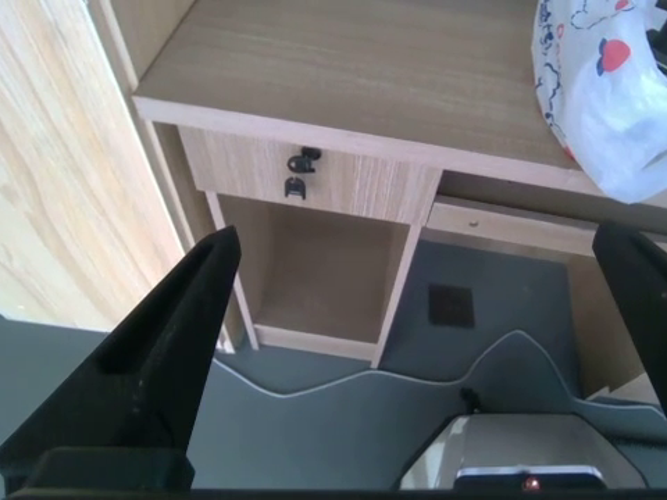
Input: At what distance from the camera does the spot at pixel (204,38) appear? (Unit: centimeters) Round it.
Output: roughly 52 cm
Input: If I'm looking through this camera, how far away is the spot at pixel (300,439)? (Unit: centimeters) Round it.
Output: roughly 95 cm
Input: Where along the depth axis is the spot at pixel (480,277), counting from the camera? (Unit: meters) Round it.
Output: roughly 1.17 m
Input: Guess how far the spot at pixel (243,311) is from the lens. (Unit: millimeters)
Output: roughly 903 mm
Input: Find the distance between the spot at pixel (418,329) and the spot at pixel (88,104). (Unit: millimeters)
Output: roughly 820 mm
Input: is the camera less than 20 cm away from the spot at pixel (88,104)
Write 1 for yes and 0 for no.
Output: 0
